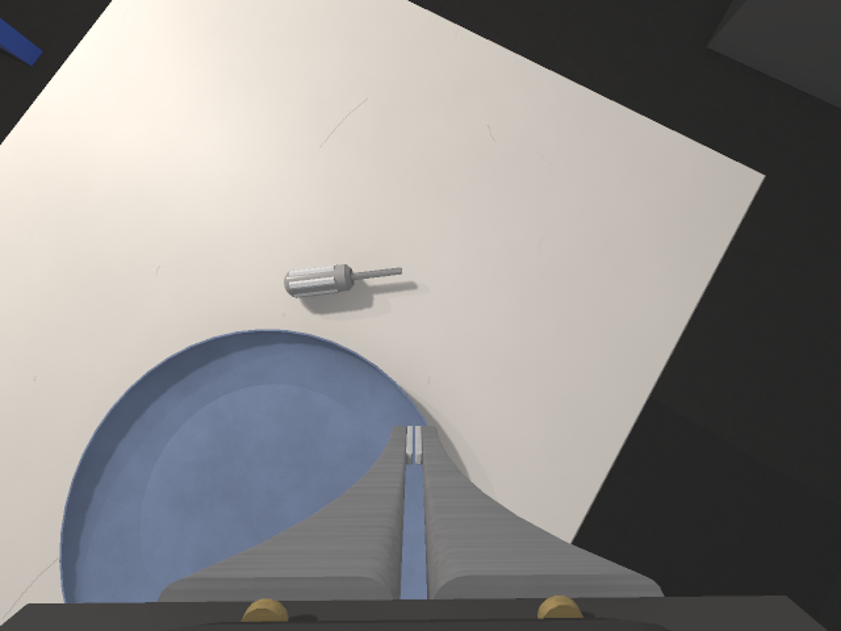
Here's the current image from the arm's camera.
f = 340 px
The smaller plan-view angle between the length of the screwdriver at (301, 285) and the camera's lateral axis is 6 deg.
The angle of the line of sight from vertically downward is 8 deg.
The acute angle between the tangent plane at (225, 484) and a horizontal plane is 0 deg.
